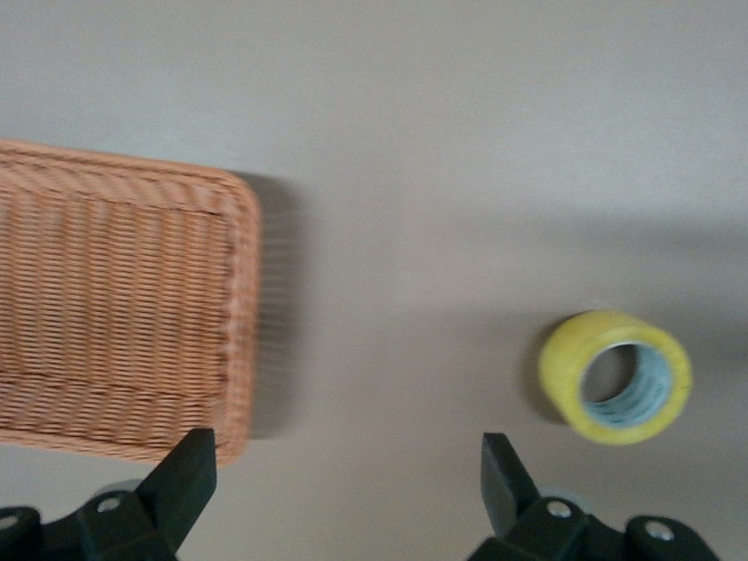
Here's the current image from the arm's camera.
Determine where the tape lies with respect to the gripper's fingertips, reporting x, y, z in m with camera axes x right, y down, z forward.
[0.237, 0.057, 0.240]
